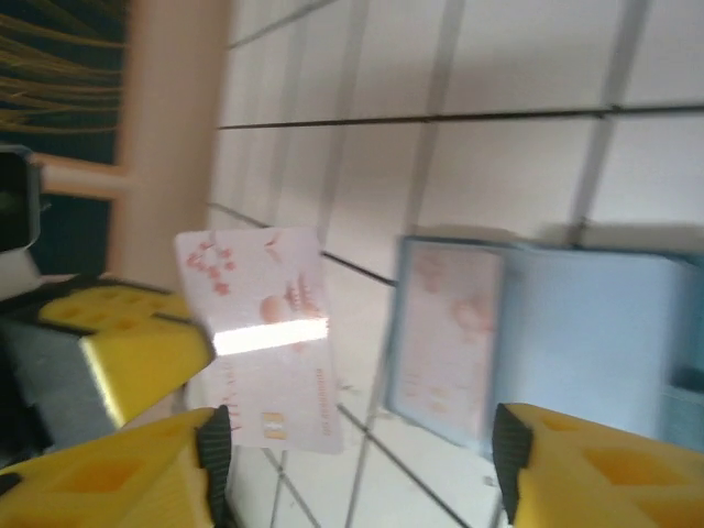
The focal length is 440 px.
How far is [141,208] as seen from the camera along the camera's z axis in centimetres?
59.9

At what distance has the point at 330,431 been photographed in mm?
157

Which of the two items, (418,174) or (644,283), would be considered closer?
(644,283)

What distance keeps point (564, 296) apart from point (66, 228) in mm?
605

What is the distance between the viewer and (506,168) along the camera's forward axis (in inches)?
8.08

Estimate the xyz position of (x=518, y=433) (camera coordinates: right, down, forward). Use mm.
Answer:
(31, 30, 79)

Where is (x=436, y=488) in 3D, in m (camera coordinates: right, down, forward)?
(0.045, 0.118, 0.232)

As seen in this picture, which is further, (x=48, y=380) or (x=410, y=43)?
(x=410, y=43)

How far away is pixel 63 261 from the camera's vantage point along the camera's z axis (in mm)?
568

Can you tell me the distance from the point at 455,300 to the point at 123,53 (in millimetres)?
559

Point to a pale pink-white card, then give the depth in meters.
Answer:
(264, 341), 0.153 meters

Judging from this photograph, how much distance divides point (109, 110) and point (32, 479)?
605mm

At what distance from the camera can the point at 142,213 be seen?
1.971ft

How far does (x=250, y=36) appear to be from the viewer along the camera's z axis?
0.49 m

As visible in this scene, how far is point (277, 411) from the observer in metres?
0.16

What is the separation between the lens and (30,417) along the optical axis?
163mm

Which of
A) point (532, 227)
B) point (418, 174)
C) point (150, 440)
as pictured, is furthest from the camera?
point (418, 174)

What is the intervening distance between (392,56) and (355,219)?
0.355 ft
